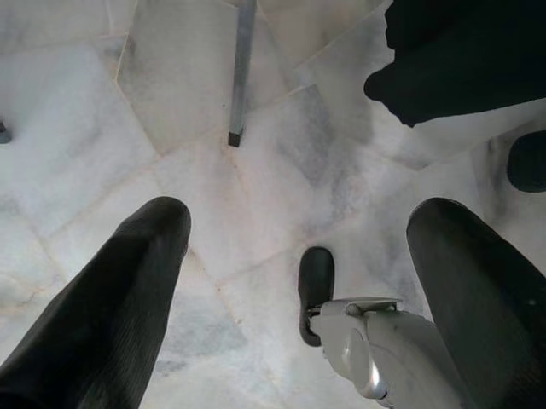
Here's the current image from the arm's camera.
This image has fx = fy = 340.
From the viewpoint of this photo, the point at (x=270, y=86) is 64.0 cm away.
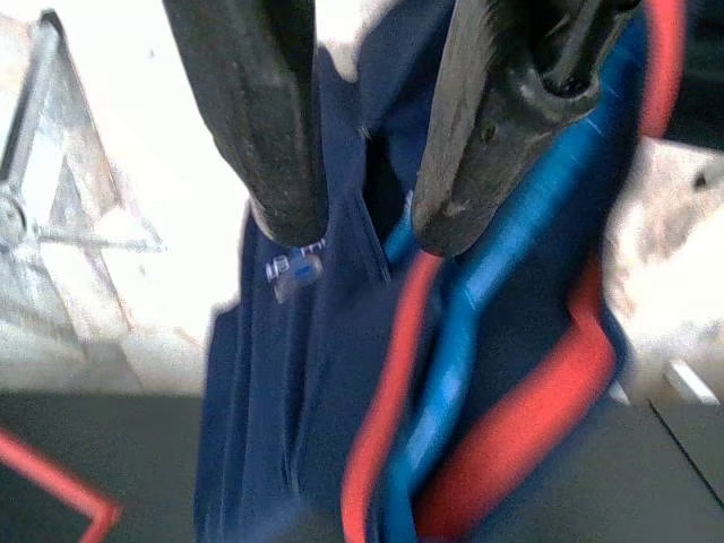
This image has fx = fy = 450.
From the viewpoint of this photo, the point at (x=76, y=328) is 104.2 cm away.
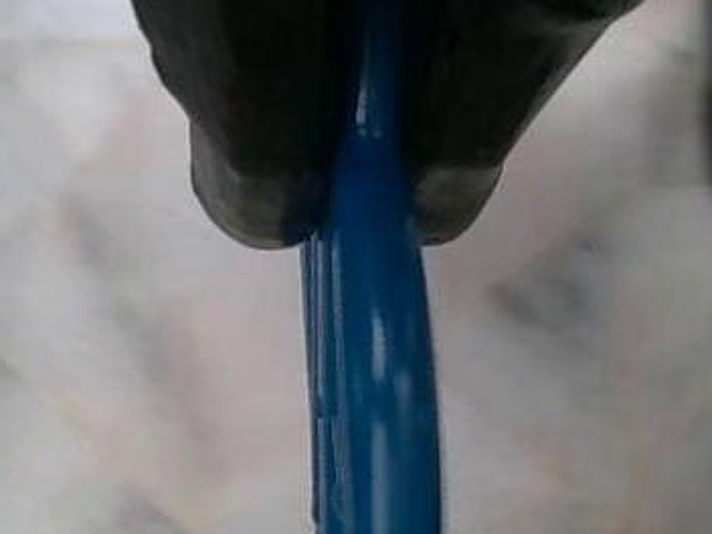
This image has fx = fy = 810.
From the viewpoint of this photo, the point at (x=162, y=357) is 59.5 cm away.
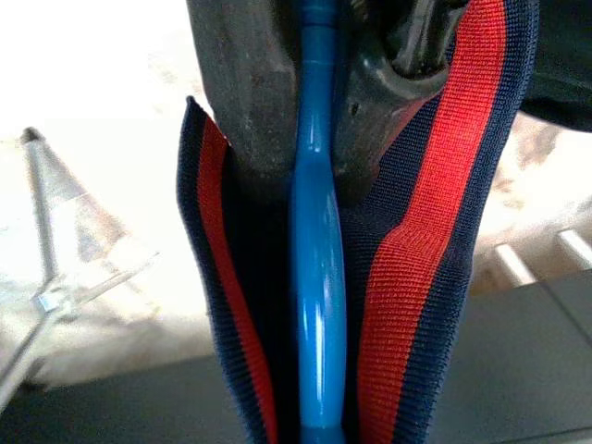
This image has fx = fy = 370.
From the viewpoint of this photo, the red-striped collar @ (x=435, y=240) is 8.9 cm away.
